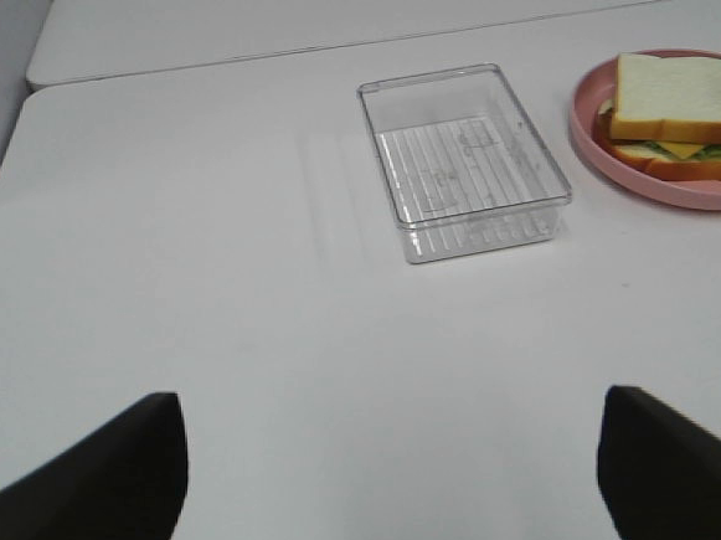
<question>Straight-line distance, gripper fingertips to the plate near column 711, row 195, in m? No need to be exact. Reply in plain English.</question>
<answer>That's about 0.44 m.</answer>
